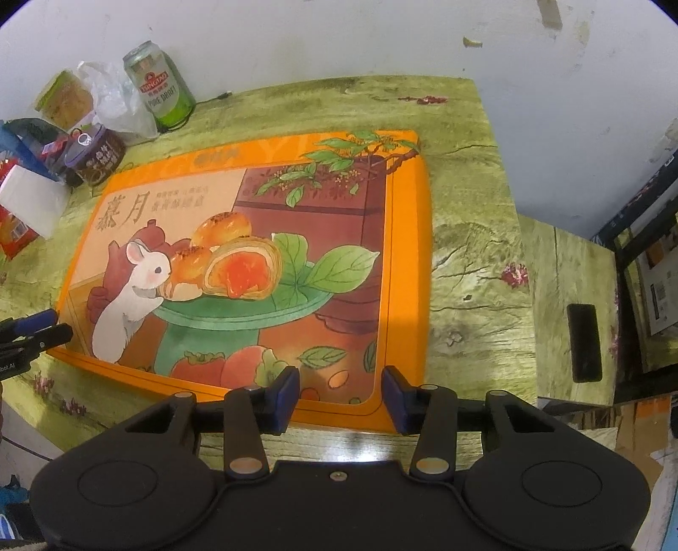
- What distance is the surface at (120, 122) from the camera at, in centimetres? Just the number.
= 36.1
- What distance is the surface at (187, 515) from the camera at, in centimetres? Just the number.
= 3.9
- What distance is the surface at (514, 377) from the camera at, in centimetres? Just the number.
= 22.3
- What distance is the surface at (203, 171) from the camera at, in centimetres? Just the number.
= 28.4
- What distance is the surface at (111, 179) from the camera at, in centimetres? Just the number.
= 32.0
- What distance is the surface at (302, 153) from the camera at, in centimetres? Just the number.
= 27.0
